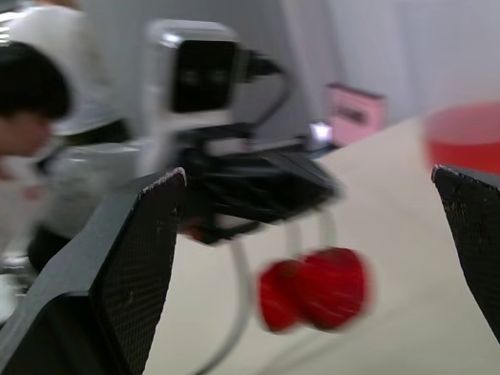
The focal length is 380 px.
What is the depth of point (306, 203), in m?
0.17
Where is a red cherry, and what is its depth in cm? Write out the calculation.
Pixel: (280, 312)
Endpoints: (278, 331), (279, 262)
Size in the image = sqrt((279 - 278)^2 + (331 - 262)^2) = 69 px
True size: about 2.9 cm
Distance = focal length * true size / size in the image = 380 * 2.9 / 69 = 16.0 cm
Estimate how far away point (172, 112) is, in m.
0.21
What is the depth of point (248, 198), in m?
0.19
